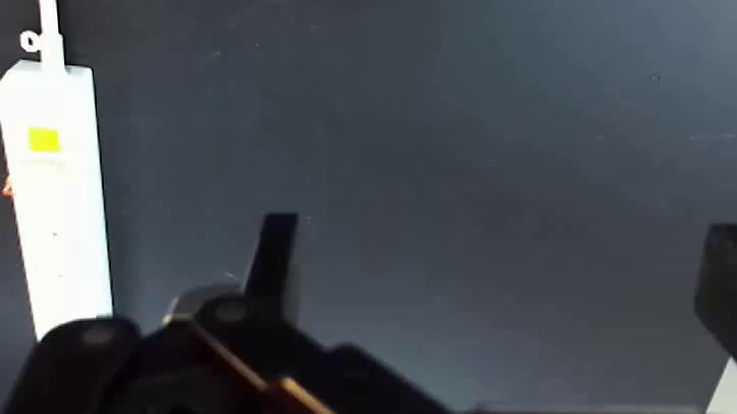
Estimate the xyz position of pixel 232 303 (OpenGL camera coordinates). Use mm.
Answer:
(-21, -15, -117)

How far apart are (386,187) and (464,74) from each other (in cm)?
10.8

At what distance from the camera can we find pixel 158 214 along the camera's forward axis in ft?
1.907

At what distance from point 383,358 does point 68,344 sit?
59.3 cm

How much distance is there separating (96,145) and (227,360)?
46.4 cm

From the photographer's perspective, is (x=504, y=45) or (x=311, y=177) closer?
(x=504, y=45)

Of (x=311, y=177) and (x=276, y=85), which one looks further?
(x=311, y=177)

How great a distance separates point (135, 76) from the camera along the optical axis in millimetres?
507

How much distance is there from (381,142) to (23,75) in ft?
0.801

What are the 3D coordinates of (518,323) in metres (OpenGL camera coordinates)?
(0.129, -0.101, -0.657)

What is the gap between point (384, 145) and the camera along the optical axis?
0.543 meters

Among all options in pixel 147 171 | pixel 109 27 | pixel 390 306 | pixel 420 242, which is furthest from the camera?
pixel 390 306

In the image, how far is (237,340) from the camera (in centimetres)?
10.9

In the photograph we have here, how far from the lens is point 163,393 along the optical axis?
0.112 metres

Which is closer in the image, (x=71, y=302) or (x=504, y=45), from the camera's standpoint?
(x=504, y=45)

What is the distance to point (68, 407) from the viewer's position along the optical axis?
93mm

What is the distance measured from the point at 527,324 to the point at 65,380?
59.2 centimetres

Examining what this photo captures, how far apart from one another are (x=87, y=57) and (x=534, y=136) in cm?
31.6

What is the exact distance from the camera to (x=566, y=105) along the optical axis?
0.523 metres

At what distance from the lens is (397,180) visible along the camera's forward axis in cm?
56.3

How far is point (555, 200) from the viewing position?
1.886ft

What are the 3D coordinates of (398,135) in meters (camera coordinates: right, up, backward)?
(0.022, 0.052, -0.538)

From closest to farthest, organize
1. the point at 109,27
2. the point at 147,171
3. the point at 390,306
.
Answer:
1. the point at 109,27
2. the point at 147,171
3. the point at 390,306
